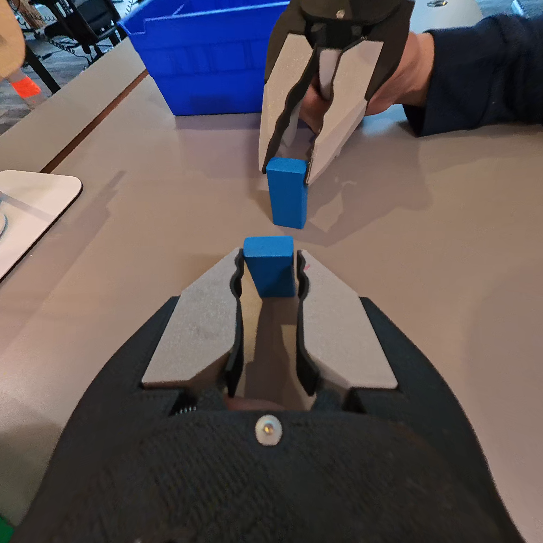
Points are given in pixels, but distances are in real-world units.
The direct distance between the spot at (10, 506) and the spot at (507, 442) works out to 291 mm.
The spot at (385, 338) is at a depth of 76 mm.
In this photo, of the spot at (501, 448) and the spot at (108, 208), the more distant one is the spot at (108, 208).
